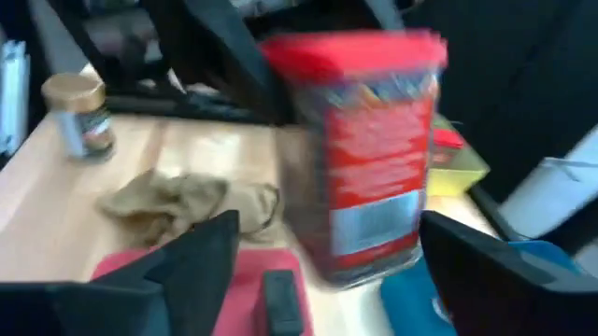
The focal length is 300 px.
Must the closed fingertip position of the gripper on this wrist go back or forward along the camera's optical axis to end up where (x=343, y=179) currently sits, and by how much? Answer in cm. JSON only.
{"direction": "back", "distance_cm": 1.9}

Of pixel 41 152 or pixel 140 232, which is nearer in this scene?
pixel 140 232

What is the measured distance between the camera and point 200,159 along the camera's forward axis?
48.2 centimetres

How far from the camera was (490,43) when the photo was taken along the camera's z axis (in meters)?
1.149

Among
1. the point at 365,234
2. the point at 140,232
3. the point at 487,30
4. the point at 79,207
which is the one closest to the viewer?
the point at 365,234

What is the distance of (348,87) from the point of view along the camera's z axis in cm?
7.9

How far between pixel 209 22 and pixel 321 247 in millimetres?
94

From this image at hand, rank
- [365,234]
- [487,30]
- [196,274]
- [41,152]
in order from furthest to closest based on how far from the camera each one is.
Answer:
1. [487,30]
2. [41,152]
3. [365,234]
4. [196,274]

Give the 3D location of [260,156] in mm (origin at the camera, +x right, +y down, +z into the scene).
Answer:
(-67, -23, 517)

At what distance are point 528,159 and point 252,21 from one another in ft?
6.162

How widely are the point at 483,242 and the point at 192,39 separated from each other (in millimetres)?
130

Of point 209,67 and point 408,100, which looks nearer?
point 408,100

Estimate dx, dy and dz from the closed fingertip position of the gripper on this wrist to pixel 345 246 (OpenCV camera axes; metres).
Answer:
(0.005, 0.007, -0.009)

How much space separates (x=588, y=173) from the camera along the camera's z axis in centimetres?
240.6

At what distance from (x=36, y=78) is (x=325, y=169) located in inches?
21.71

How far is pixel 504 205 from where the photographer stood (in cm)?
186.8

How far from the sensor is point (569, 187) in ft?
7.202

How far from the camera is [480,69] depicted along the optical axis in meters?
1.214

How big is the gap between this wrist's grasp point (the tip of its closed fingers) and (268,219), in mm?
266

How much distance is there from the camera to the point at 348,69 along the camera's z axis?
2.98 inches

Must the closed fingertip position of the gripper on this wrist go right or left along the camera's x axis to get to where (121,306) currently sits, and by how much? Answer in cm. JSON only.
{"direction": "left", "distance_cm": 3.8}

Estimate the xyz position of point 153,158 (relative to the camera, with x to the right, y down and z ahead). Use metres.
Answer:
(-0.225, -0.018, 0.462)

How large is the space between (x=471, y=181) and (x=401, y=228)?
0.495m

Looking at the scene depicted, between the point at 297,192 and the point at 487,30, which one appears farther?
the point at 487,30

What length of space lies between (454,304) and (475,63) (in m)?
1.377

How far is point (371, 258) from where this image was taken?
4.08 inches

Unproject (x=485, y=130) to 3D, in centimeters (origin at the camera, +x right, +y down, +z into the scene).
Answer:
(87.4, -18.6, 140.7)
